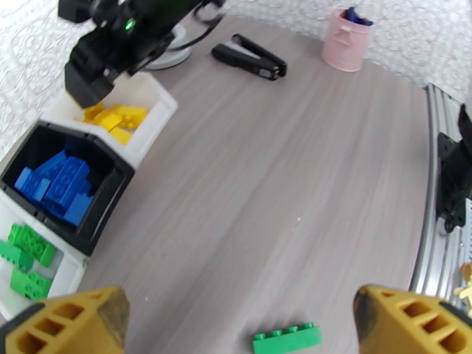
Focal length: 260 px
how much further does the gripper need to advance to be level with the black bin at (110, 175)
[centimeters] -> 19.1 centimeters
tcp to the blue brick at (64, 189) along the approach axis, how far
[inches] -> 7.0 inches
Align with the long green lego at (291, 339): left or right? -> Right
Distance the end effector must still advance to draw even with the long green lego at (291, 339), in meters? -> 0.053 meters
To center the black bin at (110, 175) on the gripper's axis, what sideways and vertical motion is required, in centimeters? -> 14.7 centimeters to the left, 3.8 centimeters down
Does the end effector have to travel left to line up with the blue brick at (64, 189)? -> Yes
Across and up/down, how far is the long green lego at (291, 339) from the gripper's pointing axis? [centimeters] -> 5.0 centimeters to the right, 14.0 centimeters down
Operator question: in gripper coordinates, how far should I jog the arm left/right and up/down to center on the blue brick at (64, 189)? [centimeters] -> 21.6 centimeters to the left, 5.0 centimeters down
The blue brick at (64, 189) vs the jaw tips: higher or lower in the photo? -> Higher
